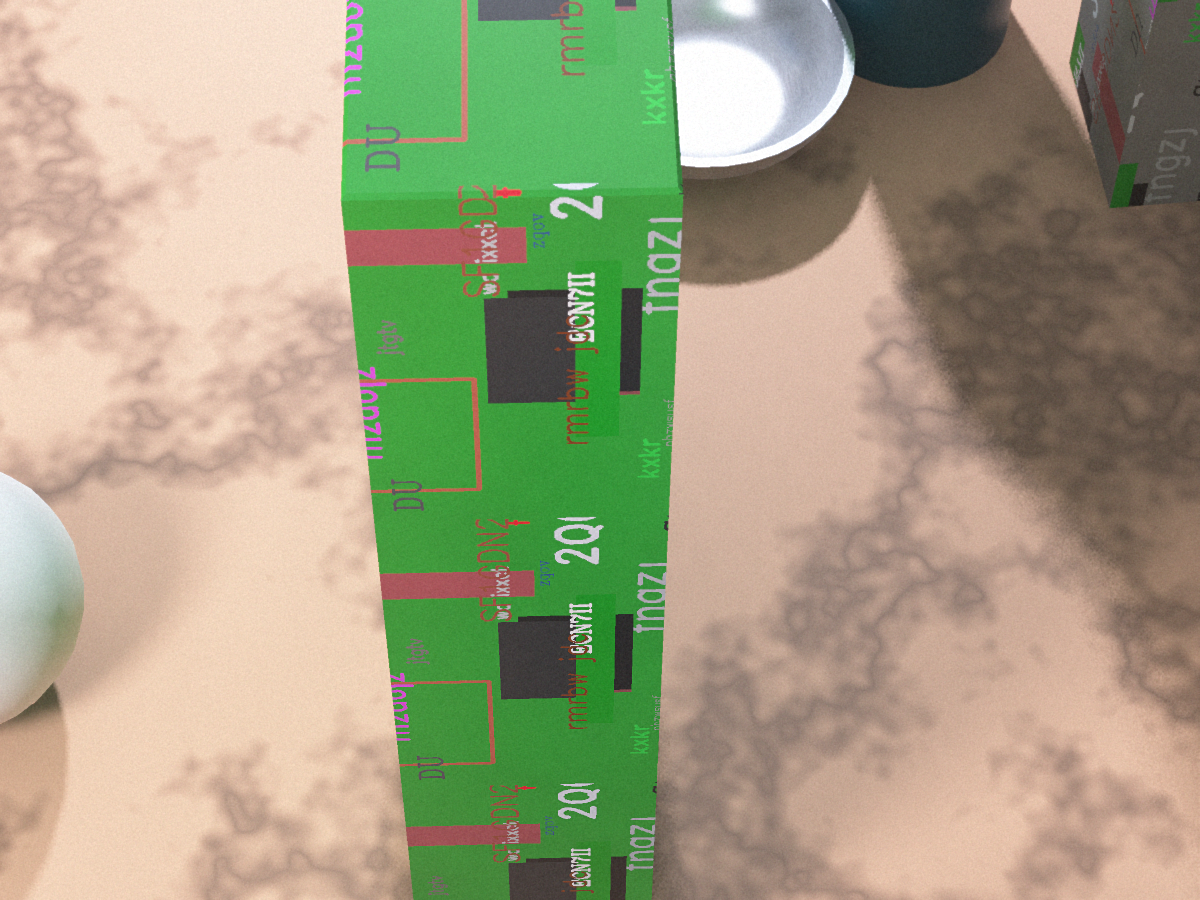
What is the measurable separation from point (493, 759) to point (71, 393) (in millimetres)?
243

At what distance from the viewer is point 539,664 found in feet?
1.80

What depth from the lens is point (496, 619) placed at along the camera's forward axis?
536mm

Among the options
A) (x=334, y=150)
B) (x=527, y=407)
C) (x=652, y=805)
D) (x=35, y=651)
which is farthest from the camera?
(x=334, y=150)

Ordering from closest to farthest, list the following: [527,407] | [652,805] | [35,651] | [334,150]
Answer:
[527,407]
[652,805]
[35,651]
[334,150]

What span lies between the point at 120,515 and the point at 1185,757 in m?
0.28

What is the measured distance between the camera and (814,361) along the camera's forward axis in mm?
782

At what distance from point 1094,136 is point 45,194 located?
300mm

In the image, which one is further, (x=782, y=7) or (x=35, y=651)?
(x=782, y=7)

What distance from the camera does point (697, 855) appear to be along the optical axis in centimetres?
69.4

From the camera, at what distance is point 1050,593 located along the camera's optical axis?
0.74 meters

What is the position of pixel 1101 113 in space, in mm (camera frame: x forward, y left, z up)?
(813, -142, 95)

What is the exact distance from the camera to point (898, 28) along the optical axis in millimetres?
821

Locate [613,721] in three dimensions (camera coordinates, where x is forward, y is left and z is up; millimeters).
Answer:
(568, -3, -54)

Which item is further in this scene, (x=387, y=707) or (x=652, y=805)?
(x=387, y=707)

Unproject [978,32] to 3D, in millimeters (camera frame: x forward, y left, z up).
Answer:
(829, -109, 121)

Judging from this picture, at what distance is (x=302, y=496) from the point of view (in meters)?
0.76

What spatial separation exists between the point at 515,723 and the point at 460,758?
0.02 meters

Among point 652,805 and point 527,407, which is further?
point 652,805

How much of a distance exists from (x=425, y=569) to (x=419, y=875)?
12.0 centimetres

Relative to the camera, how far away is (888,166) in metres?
0.82

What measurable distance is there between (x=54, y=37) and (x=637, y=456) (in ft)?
1.35

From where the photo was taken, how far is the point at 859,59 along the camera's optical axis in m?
0.84
